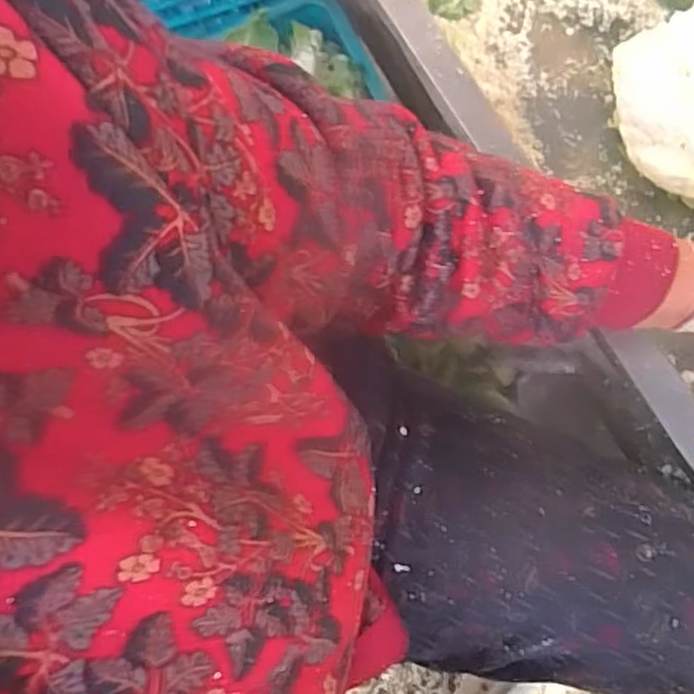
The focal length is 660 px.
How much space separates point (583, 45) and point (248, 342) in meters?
0.561

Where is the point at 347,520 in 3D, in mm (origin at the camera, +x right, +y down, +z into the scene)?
(3, 71, 276)

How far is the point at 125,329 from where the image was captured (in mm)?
181

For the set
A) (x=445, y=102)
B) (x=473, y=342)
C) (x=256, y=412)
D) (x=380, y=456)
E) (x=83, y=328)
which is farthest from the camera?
(x=473, y=342)

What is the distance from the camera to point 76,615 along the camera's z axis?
198 mm

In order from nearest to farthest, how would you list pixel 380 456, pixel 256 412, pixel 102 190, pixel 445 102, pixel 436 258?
1. pixel 102 190
2. pixel 256 412
3. pixel 436 258
4. pixel 380 456
5. pixel 445 102

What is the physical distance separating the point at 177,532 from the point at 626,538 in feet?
0.916

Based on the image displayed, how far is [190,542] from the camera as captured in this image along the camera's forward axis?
20.8 cm

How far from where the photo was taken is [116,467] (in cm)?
20.6

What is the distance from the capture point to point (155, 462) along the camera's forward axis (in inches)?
8.49

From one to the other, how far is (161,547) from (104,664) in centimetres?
3.7

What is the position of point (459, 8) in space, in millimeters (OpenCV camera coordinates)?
(108, -315, 594)

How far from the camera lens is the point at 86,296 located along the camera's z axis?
6.68 inches

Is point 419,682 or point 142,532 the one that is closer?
point 142,532

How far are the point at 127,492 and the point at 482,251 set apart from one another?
0.226 meters

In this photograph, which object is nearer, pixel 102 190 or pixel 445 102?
pixel 102 190

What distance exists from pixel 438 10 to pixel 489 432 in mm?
407

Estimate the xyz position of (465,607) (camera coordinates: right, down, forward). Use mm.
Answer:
(76, 162, 409)

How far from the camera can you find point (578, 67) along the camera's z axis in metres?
0.594

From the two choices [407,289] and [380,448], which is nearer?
[407,289]

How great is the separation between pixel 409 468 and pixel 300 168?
0.223 metres

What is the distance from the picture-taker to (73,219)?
0.519 ft

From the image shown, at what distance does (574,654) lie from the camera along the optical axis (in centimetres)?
38.8
